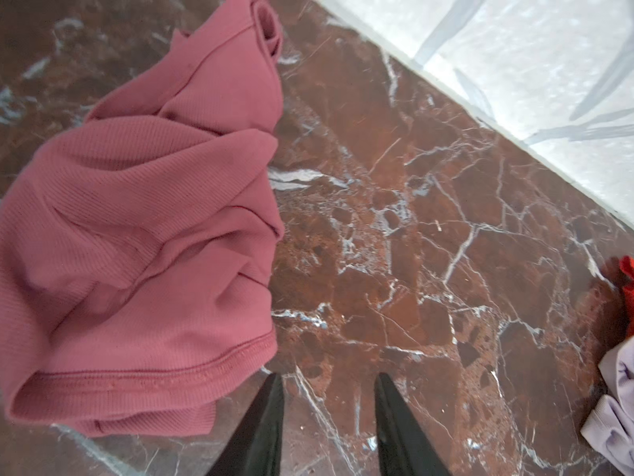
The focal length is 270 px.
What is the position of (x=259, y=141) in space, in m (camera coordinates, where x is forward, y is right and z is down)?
(0.178, -0.037, -0.060)

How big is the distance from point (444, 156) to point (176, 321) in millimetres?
302

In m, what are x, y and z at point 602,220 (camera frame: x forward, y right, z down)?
(0.384, 0.441, -0.025)

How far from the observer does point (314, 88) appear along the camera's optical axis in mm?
262

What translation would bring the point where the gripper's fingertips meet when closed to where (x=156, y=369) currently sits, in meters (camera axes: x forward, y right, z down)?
(0.050, -0.088, 0.014)

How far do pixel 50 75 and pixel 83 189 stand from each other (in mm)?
132

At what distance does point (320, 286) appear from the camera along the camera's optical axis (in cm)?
23.3

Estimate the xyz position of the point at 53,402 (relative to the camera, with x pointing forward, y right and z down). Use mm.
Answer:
(135, -125, 73)

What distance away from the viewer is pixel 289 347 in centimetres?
21.7

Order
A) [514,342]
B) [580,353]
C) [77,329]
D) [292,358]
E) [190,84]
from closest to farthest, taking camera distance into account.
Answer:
[77,329] < [190,84] < [292,358] < [514,342] < [580,353]

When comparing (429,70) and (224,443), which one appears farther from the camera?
(429,70)

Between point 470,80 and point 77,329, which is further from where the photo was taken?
point 470,80

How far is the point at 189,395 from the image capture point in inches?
5.76

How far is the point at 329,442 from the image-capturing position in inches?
8.44

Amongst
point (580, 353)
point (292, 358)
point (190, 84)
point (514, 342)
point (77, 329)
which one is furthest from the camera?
point (580, 353)

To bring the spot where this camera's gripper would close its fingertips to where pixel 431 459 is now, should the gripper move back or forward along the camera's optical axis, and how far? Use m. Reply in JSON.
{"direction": "back", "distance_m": 0.036}

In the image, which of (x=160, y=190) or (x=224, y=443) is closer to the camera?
(x=160, y=190)

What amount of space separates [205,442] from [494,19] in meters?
0.445

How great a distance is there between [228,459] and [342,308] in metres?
0.179

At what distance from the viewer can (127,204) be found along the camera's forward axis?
142mm

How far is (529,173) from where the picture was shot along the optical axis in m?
0.347

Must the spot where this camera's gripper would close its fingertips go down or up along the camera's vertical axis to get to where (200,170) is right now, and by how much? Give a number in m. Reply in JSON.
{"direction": "up", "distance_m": 0.086}

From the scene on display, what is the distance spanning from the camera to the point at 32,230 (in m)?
0.132

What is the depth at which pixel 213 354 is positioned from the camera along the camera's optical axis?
15.1cm

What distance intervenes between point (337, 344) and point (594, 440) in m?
0.339

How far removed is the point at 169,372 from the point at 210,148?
0.115m

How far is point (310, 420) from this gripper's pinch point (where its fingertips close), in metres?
0.146
